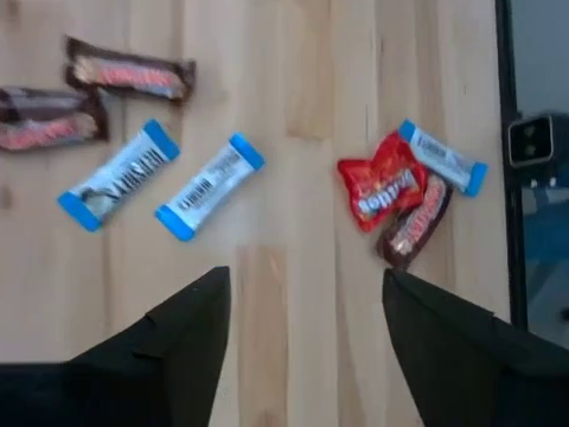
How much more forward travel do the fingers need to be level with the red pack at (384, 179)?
22.6 cm
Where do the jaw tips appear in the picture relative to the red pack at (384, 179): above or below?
below
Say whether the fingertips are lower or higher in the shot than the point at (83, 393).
higher
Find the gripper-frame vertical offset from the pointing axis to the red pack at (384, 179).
down by 2.7 cm
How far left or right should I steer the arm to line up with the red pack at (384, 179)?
right by 8.5 cm
